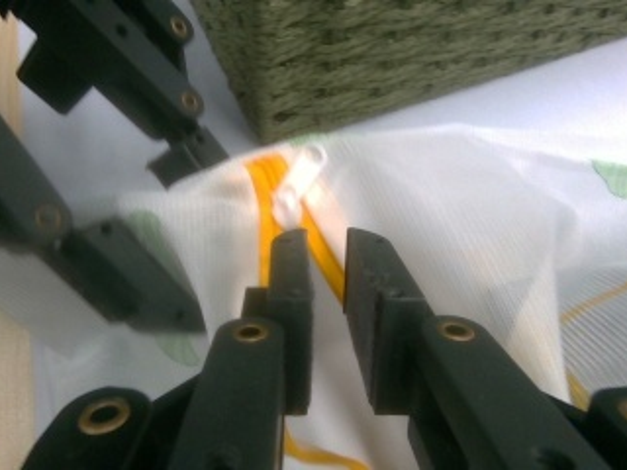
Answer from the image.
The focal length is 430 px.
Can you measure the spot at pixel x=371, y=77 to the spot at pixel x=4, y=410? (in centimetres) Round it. 20
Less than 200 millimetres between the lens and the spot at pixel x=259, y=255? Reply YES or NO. YES.
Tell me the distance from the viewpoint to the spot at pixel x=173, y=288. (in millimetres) 95
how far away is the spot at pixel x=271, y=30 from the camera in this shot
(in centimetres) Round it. 14
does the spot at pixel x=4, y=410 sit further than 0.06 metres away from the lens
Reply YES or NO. YES.
